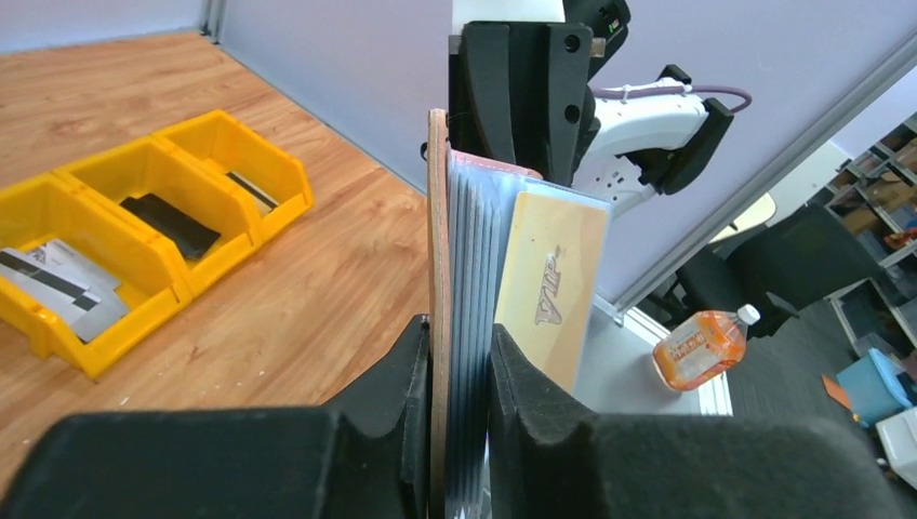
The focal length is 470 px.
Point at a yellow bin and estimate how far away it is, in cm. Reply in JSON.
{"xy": [217, 143], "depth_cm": 66.9}
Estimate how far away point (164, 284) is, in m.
0.487
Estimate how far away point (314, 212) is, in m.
0.726
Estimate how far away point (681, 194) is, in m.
0.814
